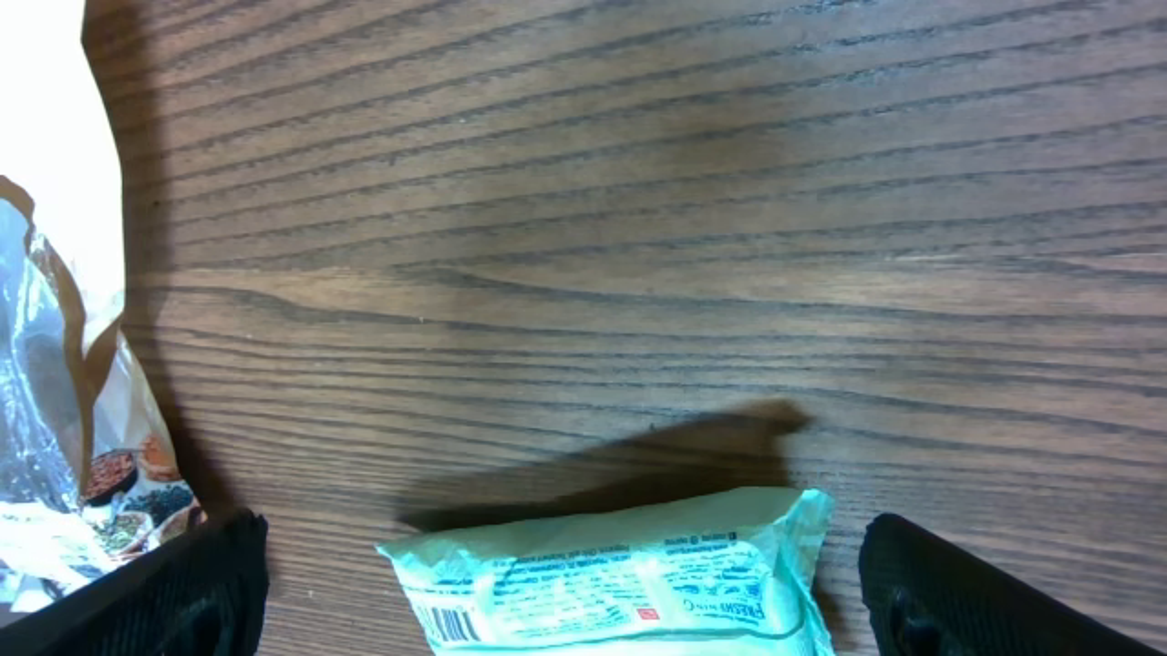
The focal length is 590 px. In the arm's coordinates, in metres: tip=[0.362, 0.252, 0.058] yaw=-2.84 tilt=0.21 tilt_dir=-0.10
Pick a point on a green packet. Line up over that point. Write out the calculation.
Green packet: pixel (675, 580)
Where the gripper would land: (627, 378)
Offset right in the picture ~ 0.016 m
Offset up in the picture ~ -0.039 m
Picture right, in the arm's axes = (cos(yaw), sin(yaw)) = (cos(-2.84), sin(-2.84)) = (-0.955, -0.297)
Picture up, in the arm's axes = (-sin(yaw), cos(yaw)) = (0.297, -0.955)
Move = offset right * picture right + offset up * picture up = 0.016 * (-0.955, -0.297) + (-0.039) * (0.297, -0.955) = (-0.027, 0.032) m
Goal = tip + move = (0.362, 0.252) + (-0.027, 0.032) = (0.335, 0.284) m
Distance to move = sqrt((-0.027)**2 + 0.032**2) = 0.042 m
Lined up before moving (within 0.02 m)? 0.042 >= 0.02, so no
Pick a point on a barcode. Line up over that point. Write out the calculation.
Barcode: pixel (447, 622)
Where the gripper would land: (627, 378)
Offset right in the picture ~ -0.044 m
Offset up in the picture ~ -0.066 m
Picture right, in the arm's axes = (cos(yaw), sin(yaw)) = (cos(-2.84), sin(-2.84)) = (-0.955, -0.297)
Picture up, in the arm's axes = (-sin(yaw), cos(yaw)) = (0.297, -0.955)
Move = offset right * picture right + offset up * picture up = -0.044 * (-0.955, -0.297) + (-0.066) * (0.297, -0.955) = (0.022, 0.076) m
Goal = tip + move = (0.362, 0.252) + (0.022, 0.076) = (0.384, 0.328) m
Distance to move = sqrt(0.022**2 + 0.076**2) = 0.079 m
Lined up before moving (within 0.02 m)? 0.079 >= 0.02, so no
